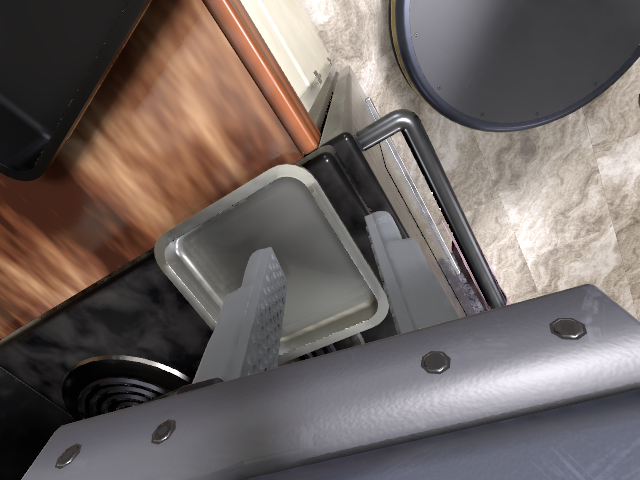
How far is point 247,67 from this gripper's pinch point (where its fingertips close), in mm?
185

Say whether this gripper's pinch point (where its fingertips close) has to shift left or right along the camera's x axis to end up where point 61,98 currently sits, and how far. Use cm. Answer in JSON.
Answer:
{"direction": "left", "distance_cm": 21.1}

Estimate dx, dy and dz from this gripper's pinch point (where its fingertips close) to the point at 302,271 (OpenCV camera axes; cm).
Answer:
(-1.9, 2.6, 19.4)

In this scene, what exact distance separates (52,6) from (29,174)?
122 millimetres

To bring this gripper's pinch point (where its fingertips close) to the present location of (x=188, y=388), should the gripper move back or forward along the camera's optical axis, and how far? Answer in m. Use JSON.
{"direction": "back", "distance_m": 0.069}

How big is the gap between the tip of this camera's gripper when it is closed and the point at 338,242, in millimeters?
177

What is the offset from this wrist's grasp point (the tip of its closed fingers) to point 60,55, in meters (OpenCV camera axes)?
(-0.200, -0.145, 0.115)

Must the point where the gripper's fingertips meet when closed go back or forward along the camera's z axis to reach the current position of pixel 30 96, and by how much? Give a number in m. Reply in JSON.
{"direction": "forward", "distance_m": 0.133}

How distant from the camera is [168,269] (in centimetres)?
33.9

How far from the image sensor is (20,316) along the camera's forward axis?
422mm

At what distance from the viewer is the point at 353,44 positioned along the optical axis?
41.32 inches

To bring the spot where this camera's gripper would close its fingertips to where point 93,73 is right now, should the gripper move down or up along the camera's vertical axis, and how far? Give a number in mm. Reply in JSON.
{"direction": "up", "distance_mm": 112}

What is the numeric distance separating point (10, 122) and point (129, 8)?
0.163 metres

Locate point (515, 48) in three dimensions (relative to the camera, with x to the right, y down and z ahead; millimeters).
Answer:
(443, -434, 807)

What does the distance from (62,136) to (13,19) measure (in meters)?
0.098

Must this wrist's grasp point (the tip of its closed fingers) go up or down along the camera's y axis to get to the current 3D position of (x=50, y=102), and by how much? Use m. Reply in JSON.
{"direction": "up", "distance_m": 0.117}

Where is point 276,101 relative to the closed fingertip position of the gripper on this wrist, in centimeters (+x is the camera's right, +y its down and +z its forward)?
(-3.6, -11.3, 12.2)

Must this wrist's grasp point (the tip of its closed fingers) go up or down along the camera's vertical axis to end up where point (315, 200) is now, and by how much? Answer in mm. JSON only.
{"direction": "up", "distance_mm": 37}

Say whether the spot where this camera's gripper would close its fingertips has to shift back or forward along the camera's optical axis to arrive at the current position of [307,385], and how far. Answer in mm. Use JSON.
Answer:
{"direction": "back", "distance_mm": 93}

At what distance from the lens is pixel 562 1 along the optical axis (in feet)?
2.485
